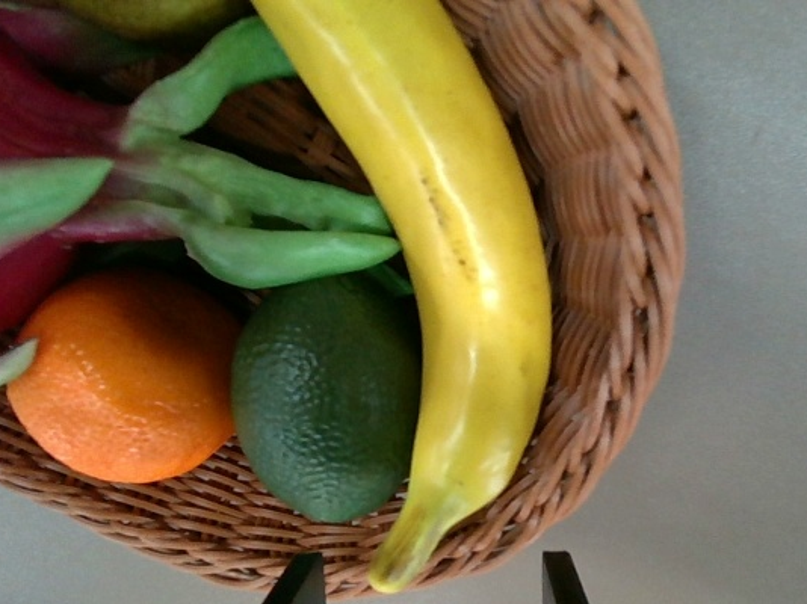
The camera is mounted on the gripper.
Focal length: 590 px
In pixel coordinates where y counts downward from the top row, which of the yellow banana or the green fruit near 327,355 has the smaller y value?
[A] the yellow banana
[B] the green fruit
-> [A]
If this image loads line by line from the top down, which of the green fruit near 327,355 or the yellow banana appears on screen first?
[A] the yellow banana
[B] the green fruit
-> [A]
